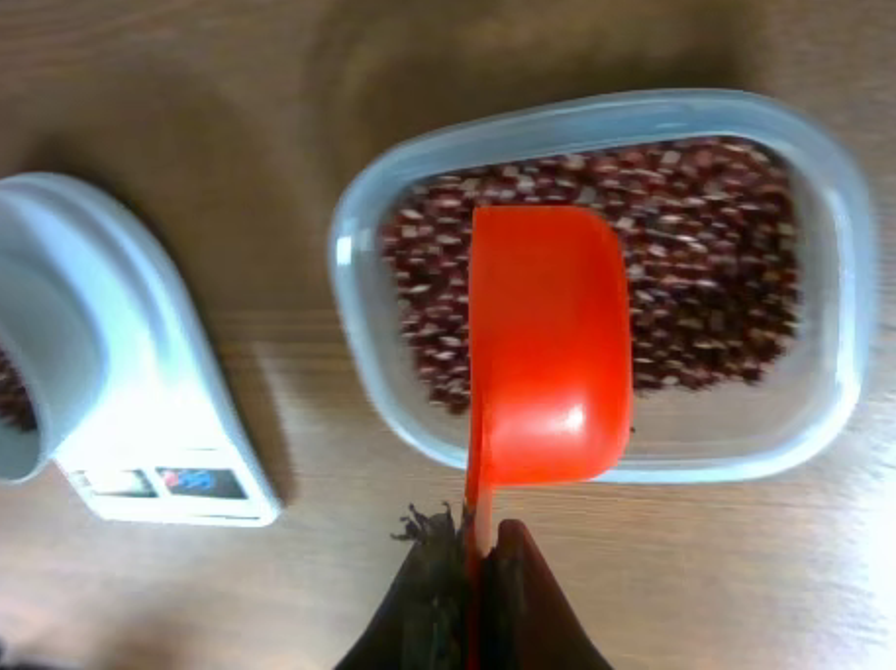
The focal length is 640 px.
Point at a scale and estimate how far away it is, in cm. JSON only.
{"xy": [153, 457], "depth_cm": 37.7}
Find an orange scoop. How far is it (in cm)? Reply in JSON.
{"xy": [551, 326], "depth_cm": 10.8}
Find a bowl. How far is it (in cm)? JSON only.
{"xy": [28, 314], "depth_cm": 28.4}
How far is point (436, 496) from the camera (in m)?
0.344
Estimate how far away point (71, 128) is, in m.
0.325
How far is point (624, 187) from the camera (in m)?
0.207
